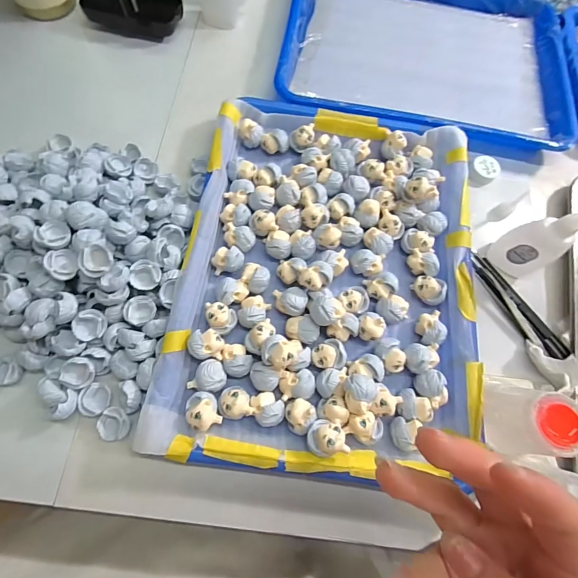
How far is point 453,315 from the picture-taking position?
12.02 inches

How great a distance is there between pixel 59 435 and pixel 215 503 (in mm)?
130

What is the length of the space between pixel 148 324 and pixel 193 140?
204 millimetres

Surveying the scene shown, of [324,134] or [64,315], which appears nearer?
[64,315]

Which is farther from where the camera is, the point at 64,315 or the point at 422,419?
the point at 422,419

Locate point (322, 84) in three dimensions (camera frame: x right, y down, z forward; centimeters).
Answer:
(3.9, -23.8, 39.0)

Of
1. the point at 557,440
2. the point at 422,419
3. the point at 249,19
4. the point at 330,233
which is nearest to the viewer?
the point at 557,440

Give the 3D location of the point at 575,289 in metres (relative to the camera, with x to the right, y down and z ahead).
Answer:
(0.269, -0.001, 0.336)

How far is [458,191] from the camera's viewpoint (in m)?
0.33

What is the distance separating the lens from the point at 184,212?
1.002ft

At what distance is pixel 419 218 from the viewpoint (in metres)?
0.33

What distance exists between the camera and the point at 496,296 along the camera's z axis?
336 millimetres

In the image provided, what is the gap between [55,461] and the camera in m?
0.26

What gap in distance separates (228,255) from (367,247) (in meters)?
0.13

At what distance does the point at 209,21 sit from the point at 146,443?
0.47 m

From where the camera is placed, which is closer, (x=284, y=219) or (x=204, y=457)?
(x=204, y=457)

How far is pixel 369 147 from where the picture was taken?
0.36 meters

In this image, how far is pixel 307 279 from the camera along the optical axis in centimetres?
28.5

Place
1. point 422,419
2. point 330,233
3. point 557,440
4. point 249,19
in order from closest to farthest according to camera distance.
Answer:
point 557,440
point 422,419
point 330,233
point 249,19

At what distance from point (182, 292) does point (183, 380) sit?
69 millimetres

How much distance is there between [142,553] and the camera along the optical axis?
0.30 meters

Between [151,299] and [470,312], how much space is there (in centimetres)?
26.7

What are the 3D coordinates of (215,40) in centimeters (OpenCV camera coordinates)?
(-9.0, -30.6, 40.5)
